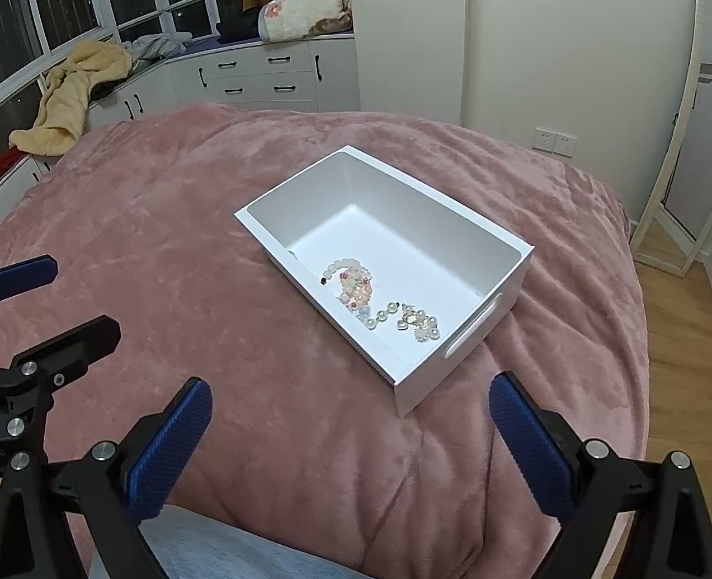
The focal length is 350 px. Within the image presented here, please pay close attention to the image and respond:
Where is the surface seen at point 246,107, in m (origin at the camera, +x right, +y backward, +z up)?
(-0.627, -1.714, 1.041)

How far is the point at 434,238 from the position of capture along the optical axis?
398 millimetres

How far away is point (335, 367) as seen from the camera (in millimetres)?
354

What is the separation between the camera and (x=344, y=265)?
1.463ft

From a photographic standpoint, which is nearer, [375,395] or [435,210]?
[375,395]

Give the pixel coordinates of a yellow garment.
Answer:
(71,95)

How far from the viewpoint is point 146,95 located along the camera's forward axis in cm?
156.5

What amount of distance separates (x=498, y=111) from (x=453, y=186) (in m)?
0.86

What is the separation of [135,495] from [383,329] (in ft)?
1.10

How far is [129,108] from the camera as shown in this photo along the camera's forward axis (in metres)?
1.49

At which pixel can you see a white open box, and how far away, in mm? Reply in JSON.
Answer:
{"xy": [519, 255], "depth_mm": 298}

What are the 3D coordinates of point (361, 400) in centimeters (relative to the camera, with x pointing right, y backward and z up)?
(0.6, -33.0, -11.0)

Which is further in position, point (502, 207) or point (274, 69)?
point (274, 69)

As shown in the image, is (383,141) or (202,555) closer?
(202,555)

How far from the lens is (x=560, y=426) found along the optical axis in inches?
3.06

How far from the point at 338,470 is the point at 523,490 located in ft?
0.55

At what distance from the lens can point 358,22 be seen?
0.90m

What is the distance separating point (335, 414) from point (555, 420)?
268 mm

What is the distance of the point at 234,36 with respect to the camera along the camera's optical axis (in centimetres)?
144.9
